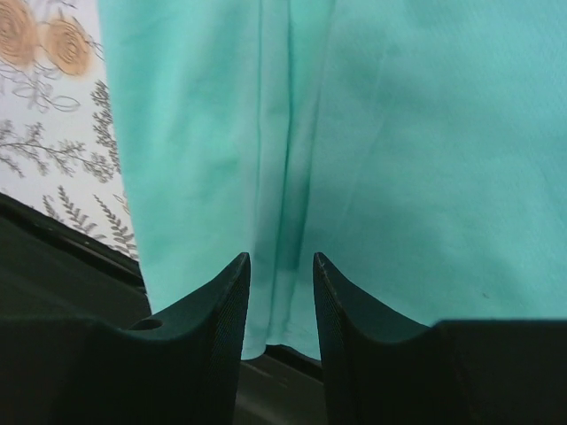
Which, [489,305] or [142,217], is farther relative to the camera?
[142,217]

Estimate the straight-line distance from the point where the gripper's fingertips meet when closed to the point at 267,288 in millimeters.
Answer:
34

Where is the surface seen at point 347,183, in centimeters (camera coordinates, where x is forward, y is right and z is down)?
(15.3, 2.8, -1.4)

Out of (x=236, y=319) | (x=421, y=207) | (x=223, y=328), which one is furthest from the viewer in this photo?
(x=421, y=207)

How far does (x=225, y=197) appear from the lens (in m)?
0.176

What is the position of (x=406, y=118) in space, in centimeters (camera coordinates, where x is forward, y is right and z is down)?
(13.7, 4.8, -3.9)

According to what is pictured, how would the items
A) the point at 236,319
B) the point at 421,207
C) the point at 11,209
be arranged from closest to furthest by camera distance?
the point at 236,319, the point at 421,207, the point at 11,209

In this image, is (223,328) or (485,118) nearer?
(223,328)

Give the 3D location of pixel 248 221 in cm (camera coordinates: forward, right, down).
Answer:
(17.4, -1.8, 0.3)

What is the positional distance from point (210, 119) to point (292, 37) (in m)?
0.052

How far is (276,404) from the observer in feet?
0.770

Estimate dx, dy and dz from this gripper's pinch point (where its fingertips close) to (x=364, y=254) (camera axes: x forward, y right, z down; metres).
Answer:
(0.017, 0.040, -0.001)

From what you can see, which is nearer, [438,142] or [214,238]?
[438,142]

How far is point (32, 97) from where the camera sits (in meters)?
0.203

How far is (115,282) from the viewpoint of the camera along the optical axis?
0.247 meters

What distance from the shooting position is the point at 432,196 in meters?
0.148

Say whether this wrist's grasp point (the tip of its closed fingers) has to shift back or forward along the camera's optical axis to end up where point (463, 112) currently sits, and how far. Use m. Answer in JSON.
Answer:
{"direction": "back", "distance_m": 0.018}

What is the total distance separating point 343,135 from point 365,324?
0.090 m

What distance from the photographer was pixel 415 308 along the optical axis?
6.67 inches

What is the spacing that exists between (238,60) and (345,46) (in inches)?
1.82

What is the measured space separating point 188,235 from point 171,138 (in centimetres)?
5.2

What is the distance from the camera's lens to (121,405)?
4.1cm

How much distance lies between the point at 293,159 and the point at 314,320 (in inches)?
3.42

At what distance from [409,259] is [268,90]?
9.9 centimetres

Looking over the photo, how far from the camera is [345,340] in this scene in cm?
7.0

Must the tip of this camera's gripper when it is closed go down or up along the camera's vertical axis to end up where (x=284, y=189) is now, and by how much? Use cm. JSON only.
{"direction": "up", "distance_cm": 3.2}

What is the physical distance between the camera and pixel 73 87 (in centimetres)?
19.0
